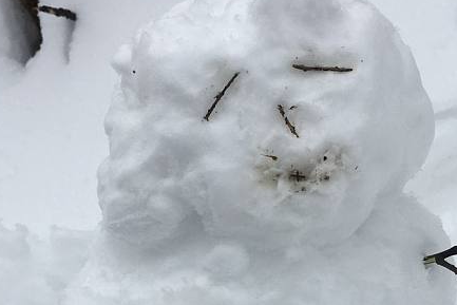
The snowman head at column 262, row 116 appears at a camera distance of 77.1 cm.
